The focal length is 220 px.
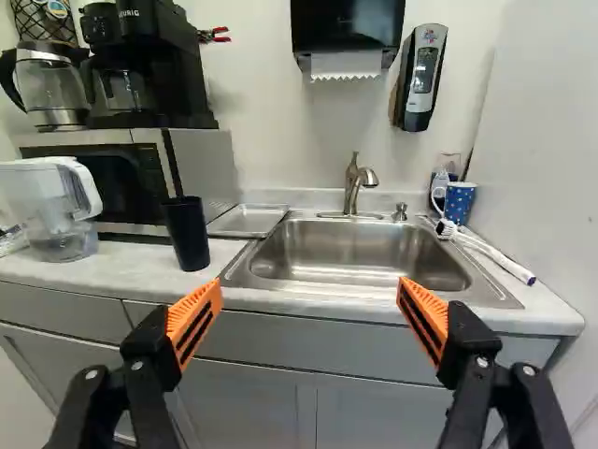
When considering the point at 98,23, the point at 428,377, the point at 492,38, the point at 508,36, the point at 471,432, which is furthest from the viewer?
the point at 492,38

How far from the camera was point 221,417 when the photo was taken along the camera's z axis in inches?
21.33

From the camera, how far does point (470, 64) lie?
66.3cm

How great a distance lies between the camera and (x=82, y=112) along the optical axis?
58.7 cm

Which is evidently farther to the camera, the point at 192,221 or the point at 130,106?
the point at 130,106

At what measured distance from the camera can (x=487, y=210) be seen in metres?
0.628

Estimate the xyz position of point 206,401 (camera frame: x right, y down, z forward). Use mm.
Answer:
(-242, 407, 533)

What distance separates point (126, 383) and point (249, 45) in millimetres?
955

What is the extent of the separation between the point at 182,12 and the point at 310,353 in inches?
35.31

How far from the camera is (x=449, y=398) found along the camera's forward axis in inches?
16.60

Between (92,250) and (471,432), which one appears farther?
(92,250)

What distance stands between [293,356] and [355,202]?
0.521m

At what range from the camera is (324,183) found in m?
0.890

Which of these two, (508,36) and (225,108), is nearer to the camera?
(508,36)

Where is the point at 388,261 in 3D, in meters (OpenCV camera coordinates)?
(0.285, 0.095, 0.773)

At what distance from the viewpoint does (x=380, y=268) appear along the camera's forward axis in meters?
0.775

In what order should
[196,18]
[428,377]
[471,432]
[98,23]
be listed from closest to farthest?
1. [471,432]
2. [428,377]
3. [98,23]
4. [196,18]

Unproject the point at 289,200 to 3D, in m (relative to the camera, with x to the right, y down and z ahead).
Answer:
(-0.072, -0.137, 0.910)

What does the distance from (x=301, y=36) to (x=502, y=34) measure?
1.864 ft

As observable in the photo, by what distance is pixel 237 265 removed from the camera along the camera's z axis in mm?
523

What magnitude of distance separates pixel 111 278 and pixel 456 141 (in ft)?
3.475

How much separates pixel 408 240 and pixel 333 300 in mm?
451

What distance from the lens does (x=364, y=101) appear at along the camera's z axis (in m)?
0.761
